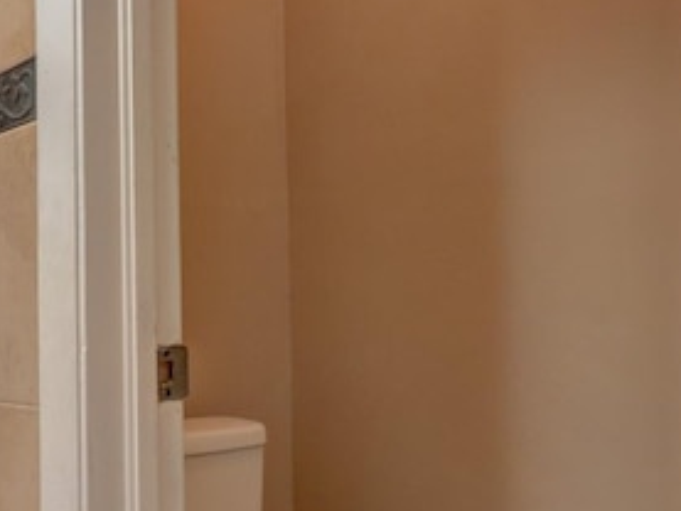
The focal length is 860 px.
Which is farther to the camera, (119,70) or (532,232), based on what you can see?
(532,232)

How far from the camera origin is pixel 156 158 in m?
0.90

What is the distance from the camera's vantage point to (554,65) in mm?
1784

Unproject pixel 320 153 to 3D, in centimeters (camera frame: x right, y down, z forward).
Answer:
(-6, -25, 217)

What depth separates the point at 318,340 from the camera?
216 cm

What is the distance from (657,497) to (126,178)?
3.93 feet

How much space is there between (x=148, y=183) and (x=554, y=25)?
3.78 feet

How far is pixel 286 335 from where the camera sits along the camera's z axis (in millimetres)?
2209

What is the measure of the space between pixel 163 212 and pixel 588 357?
108cm

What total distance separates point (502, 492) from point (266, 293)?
742 mm

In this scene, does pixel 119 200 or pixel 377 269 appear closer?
pixel 119 200

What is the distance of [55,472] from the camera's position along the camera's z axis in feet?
2.78

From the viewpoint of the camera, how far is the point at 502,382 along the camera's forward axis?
71.7 inches

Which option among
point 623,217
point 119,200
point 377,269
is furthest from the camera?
point 377,269

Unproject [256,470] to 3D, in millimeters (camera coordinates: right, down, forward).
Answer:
(-184, 467, 1840)

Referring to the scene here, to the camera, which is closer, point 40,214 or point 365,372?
point 40,214

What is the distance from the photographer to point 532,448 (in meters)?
1.77

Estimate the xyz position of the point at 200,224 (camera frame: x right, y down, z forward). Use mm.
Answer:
(-340, -74, 2039)

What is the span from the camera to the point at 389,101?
2037 millimetres

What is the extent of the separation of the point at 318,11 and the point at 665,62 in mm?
879

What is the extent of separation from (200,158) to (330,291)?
0.46m

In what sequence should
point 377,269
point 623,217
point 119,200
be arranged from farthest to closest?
point 377,269 → point 623,217 → point 119,200

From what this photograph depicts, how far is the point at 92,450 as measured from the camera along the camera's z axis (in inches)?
32.5
